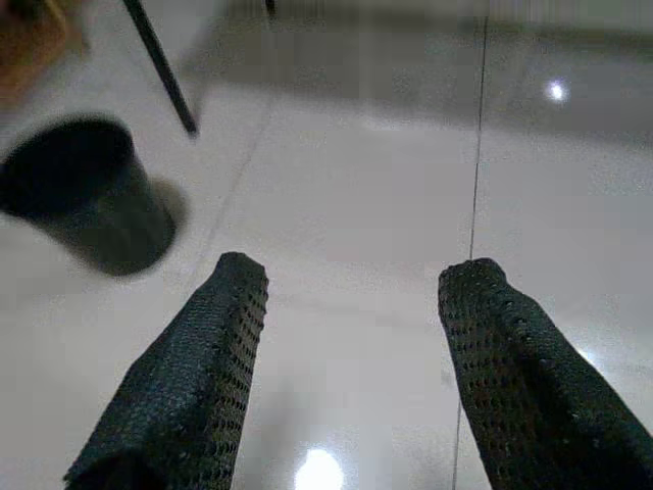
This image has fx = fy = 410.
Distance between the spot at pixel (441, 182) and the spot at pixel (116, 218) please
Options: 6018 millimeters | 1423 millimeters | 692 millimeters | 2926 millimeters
692 millimeters
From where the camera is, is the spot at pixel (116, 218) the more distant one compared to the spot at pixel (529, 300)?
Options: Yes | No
Yes
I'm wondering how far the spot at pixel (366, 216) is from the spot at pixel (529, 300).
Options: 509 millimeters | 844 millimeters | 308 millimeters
844 millimeters
